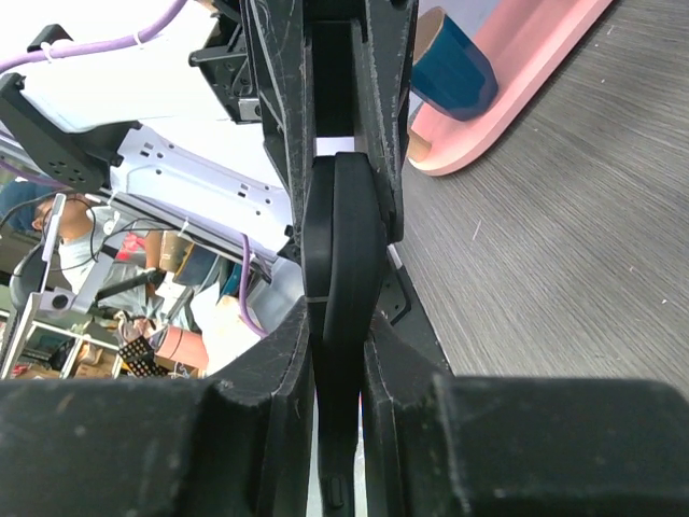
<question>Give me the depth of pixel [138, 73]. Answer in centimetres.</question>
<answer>31.0 cm</answer>
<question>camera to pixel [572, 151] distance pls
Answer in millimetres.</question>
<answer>402 mm</answer>
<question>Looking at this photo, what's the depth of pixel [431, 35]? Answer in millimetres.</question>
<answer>429 mm</answer>
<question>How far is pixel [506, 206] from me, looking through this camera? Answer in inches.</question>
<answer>17.4 in</answer>
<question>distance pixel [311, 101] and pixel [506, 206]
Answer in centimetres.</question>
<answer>35.4 cm</answer>
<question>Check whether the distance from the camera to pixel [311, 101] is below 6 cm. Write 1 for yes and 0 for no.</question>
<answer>0</answer>
